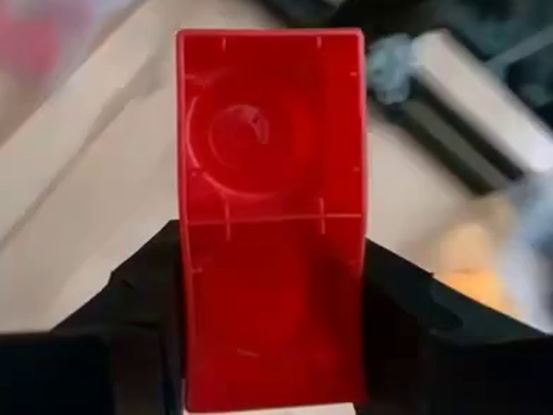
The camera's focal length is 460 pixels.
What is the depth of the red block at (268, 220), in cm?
7.8
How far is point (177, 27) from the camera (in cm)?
40.8
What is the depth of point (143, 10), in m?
0.40
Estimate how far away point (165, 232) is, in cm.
9.8
